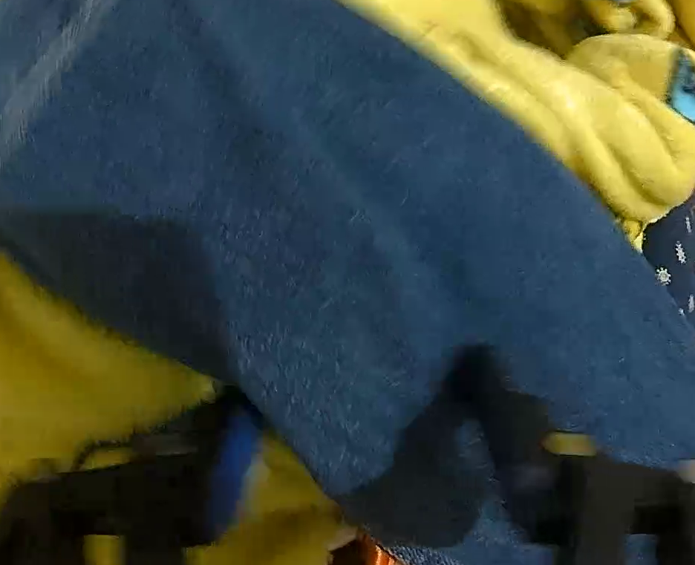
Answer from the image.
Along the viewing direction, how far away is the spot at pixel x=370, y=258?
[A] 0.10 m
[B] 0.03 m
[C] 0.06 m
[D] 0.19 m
[A] 0.10 m
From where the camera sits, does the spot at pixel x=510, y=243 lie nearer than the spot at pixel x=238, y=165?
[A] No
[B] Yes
[A] No
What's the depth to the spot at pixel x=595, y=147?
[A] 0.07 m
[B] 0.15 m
[B] 0.15 m
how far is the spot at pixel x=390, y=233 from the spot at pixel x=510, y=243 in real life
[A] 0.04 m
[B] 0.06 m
[A] 0.04 m
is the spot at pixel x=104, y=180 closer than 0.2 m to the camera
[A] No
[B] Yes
[B] Yes
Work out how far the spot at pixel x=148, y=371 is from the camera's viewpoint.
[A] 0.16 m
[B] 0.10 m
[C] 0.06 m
[B] 0.10 m
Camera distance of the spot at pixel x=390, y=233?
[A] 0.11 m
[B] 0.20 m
[A] 0.11 m
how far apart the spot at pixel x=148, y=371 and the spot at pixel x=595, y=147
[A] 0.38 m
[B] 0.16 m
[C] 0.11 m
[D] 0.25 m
[B] 0.16 m
